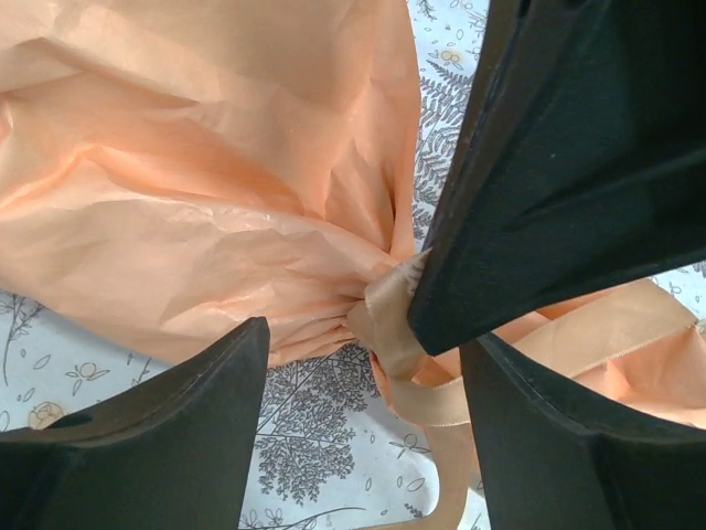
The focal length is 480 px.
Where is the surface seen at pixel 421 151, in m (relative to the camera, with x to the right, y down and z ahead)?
(0.045, -0.073, 0.307)

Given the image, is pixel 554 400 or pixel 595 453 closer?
pixel 595 453

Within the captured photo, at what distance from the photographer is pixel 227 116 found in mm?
191

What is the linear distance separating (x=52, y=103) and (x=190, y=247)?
2.62 inches

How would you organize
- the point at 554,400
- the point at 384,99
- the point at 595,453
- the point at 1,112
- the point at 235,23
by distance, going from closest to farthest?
the point at 595,453 < the point at 554,400 < the point at 1,112 < the point at 235,23 < the point at 384,99

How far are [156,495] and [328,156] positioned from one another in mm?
191

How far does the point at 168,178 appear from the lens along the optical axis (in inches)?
7.91

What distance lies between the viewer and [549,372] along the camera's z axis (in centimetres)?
9.9

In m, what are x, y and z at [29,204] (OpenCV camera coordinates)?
(-0.111, -0.021, 0.167)

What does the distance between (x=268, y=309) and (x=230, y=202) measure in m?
0.048

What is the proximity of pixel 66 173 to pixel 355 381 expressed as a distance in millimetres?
160

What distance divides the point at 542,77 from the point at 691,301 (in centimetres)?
26.9

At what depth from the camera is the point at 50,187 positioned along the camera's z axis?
0.171 meters

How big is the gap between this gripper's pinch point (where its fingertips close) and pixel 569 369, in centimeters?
8.3

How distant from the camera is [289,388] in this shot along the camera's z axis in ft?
0.809

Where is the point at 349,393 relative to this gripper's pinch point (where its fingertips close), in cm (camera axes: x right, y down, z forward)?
(-0.6, 4.7, 9.8)

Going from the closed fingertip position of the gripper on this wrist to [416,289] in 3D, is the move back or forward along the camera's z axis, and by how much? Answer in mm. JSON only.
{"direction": "back", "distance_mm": 29}

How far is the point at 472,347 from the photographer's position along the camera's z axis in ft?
0.431

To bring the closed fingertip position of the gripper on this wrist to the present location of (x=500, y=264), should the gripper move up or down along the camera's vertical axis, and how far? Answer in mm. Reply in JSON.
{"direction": "up", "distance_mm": 20}

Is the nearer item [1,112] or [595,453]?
[595,453]

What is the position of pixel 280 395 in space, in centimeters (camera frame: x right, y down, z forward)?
(-3.7, 6.7, 24.5)

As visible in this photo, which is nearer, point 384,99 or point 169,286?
point 169,286

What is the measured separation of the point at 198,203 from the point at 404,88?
0.371 ft

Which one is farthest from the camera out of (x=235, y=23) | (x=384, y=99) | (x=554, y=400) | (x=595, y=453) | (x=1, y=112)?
(x=384, y=99)

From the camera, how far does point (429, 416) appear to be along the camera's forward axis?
16.5 cm

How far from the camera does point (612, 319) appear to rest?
0.590 feet

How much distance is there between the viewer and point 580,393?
87 millimetres
